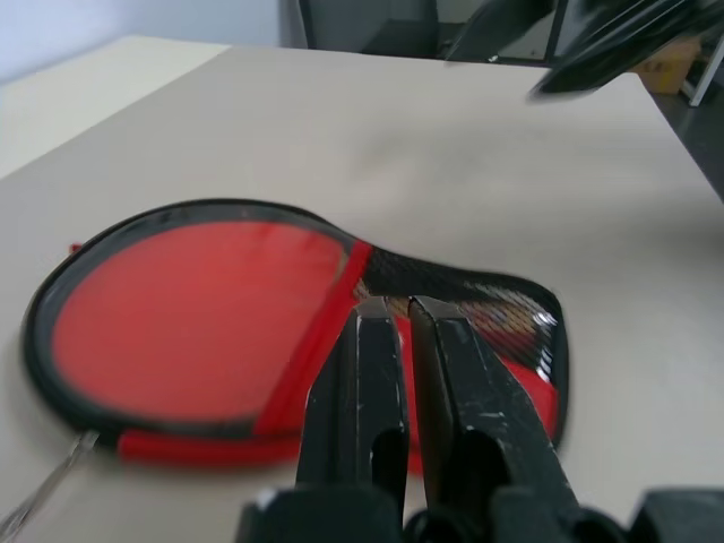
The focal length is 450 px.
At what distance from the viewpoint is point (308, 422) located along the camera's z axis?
0.215ft

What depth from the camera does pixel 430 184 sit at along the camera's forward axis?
0.34 metres

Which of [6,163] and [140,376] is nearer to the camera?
[140,376]

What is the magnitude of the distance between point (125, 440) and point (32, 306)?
10.1 cm

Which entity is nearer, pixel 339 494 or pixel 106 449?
pixel 339 494

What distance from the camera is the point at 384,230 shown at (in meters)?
0.29

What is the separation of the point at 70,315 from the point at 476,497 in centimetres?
23.2

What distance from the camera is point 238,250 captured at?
26.9 centimetres

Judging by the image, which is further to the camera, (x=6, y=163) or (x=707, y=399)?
(x=6, y=163)

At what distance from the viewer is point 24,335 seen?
21.1 cm

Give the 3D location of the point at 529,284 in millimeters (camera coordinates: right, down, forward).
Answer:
(91, 6, 243)

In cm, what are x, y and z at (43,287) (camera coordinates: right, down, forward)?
(-16.7, 0.7, 23.2)

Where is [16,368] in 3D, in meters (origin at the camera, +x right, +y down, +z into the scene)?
(-0.159, 0.044, 0.203)

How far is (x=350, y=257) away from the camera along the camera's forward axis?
25.9 cm

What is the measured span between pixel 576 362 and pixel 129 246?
0.26 metres

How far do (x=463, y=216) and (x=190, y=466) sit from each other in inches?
8.73

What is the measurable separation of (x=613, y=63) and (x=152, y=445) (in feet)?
0.74

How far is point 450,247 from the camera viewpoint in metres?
0.28

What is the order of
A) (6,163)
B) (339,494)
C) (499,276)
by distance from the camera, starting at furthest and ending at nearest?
(6,163)
(499,276)
(339,494)

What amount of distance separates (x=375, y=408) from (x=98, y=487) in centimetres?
15.9

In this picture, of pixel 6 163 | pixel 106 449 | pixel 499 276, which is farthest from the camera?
pixel 6 163

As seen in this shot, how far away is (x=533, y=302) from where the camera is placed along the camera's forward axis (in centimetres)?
23.1

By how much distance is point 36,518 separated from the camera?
0.522ft
